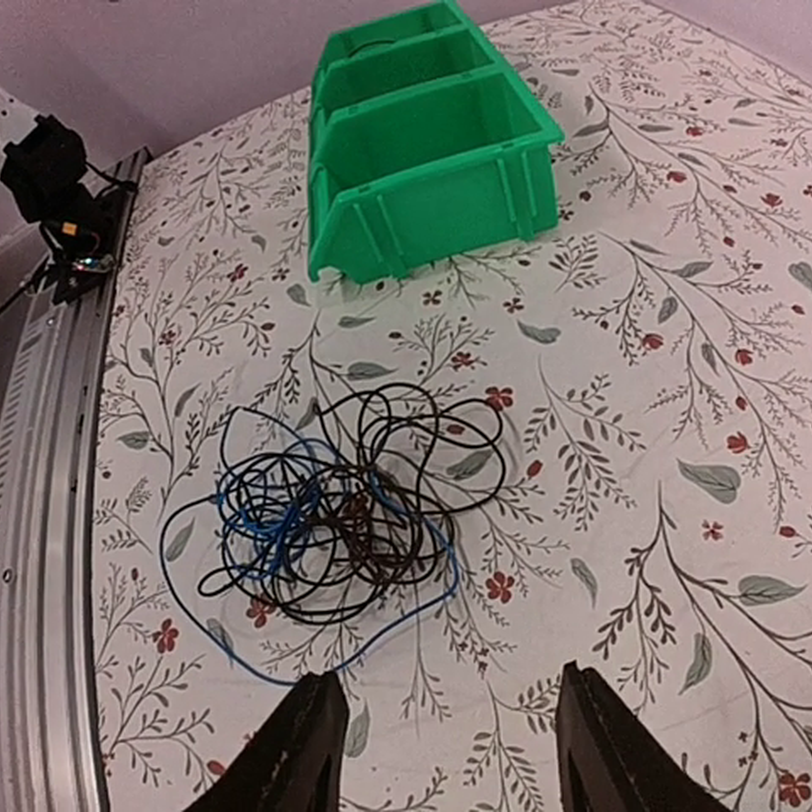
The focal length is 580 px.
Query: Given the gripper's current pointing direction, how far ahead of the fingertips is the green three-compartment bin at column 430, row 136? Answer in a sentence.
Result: Only counting the approach direction, the green three-compartment bin at column 430, row 136 is forward of the fingertip plane by 395 mm.
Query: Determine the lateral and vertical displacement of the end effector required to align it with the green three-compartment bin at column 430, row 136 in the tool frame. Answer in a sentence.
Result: In the end effector's frame, pointing the fingers straight at the green three-compartment bin at column 430, row 136 calls for a shift of 6 mm left and 97 mm up.
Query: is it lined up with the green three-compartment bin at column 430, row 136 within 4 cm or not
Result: No.
